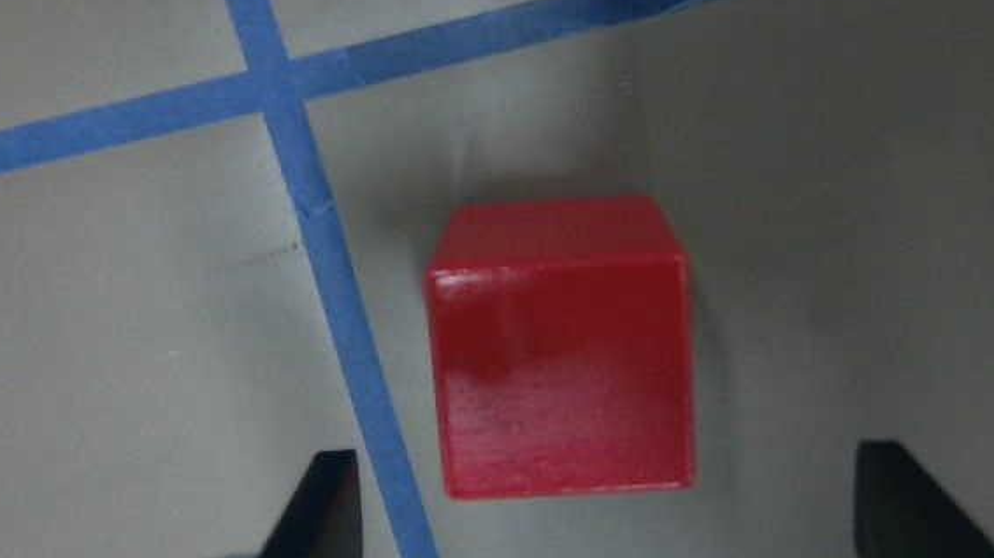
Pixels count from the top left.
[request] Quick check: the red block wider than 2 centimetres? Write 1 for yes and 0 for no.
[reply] 1
